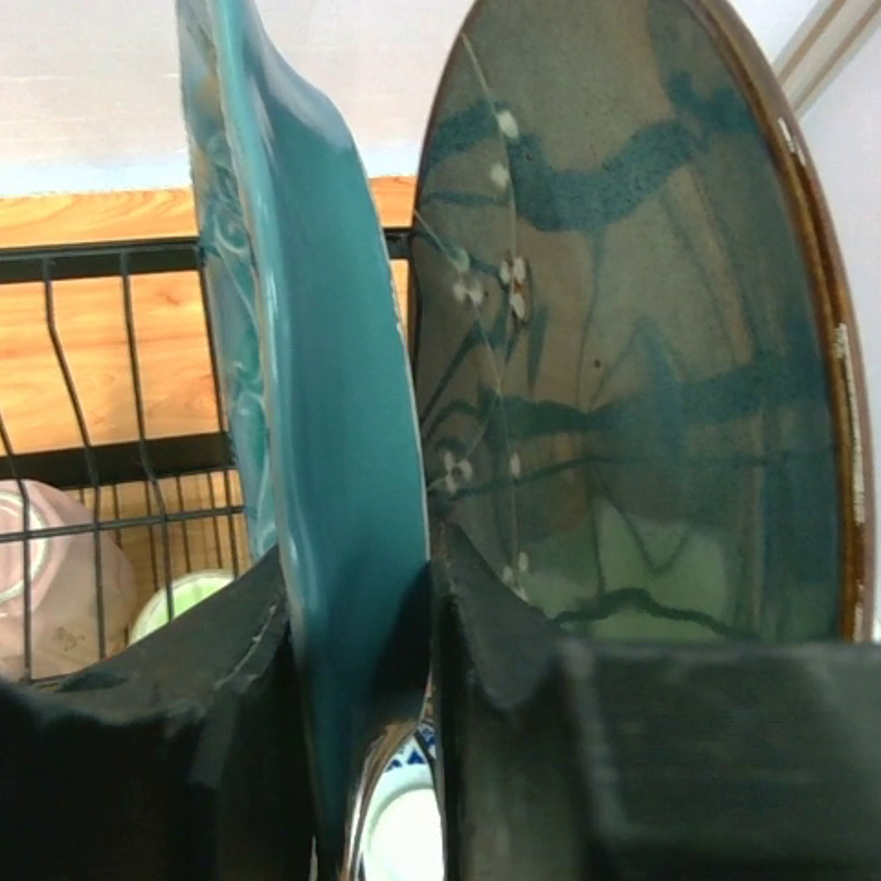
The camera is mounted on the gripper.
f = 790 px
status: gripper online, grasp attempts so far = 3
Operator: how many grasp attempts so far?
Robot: 3 attempts
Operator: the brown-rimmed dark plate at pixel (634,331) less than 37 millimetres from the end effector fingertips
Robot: no
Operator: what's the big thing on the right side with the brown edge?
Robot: A dark patterned plate
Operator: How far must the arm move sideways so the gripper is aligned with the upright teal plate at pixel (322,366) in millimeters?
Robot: 7 millimetres left
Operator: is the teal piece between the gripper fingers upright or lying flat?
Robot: It's being held upright, on its edge.
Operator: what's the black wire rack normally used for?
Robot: It's normally used for holding dishes while they drain and dry.
